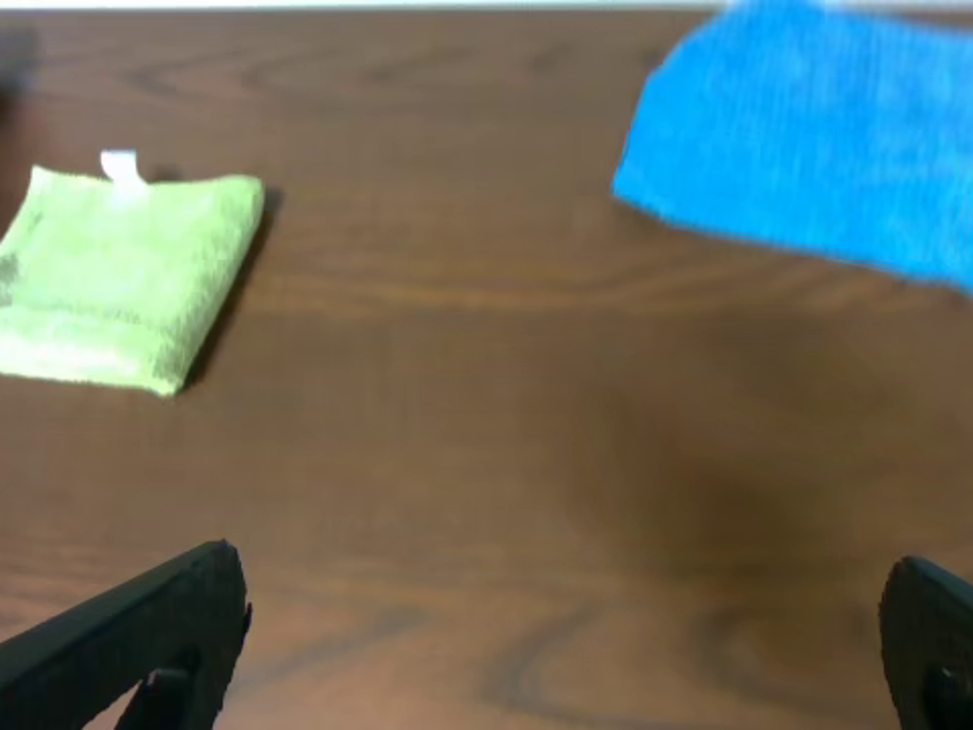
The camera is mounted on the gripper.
From the lens, the green cloth at pixel (86, 307) is about 38.7 cm away.
Aligning the TCP with the green cloth at pixel (86, 307) requires a shift to the left.
